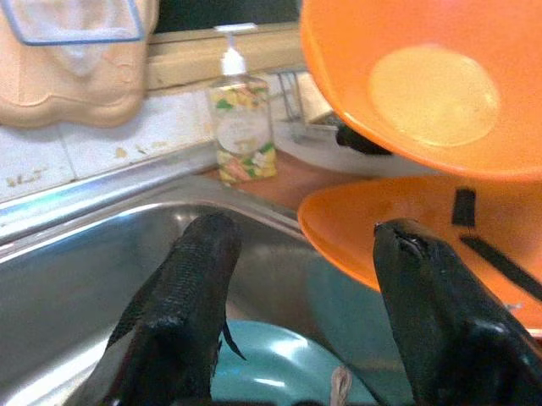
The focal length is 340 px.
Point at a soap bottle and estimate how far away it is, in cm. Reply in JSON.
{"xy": [240, 96], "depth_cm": 40.0}
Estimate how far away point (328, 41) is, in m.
0.213
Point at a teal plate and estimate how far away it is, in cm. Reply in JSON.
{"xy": [286, 370], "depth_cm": 30.9}
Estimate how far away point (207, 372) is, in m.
0.067
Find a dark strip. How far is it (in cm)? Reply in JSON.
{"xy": [466, 196], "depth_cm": 31.6}
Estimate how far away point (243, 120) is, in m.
0.410
